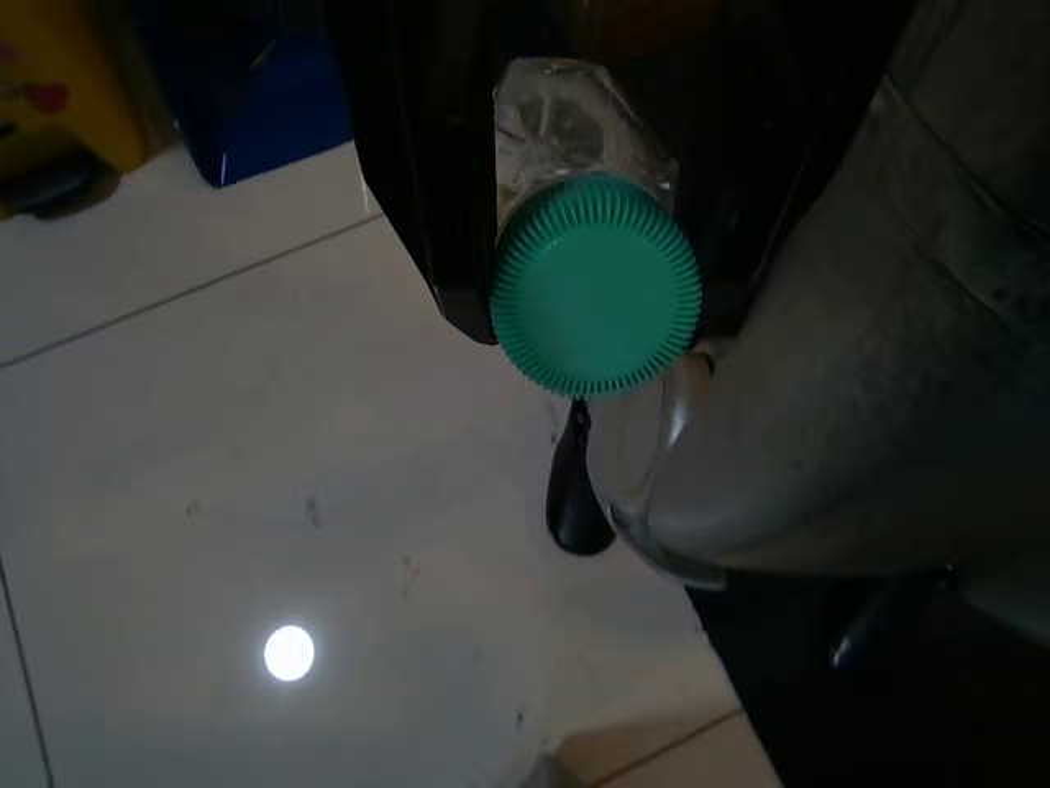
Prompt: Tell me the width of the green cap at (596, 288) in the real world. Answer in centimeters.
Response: Approx. 2.8 cm

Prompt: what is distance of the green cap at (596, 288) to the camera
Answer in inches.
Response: Approx. 3.5 in

